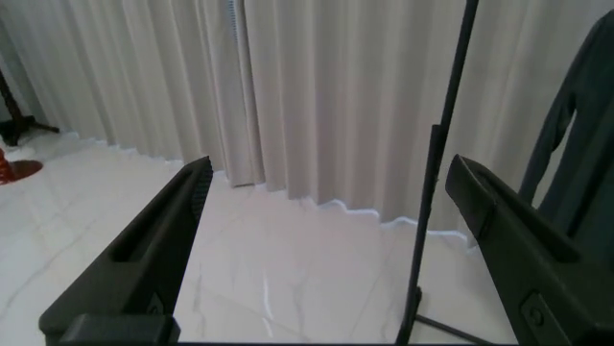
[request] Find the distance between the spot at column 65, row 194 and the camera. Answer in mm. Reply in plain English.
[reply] From the viewpoint of this photo, the spot at column 65, row 194 is 1928mm away.
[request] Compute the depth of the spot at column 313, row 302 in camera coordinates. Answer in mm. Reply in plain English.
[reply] From the lens, the spot at column 313, row 302 is about 1174mm away.
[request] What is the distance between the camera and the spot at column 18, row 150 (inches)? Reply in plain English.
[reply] The estimated depth of the spot at column 18, row 150 from the camera is 101.4in.
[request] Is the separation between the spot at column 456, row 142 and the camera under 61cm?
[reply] no
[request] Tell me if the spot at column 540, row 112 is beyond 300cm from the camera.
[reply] no
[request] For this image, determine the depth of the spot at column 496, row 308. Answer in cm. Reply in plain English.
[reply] The z-distance from the camera to the spot at column 496, row 308 is 112.2cm.
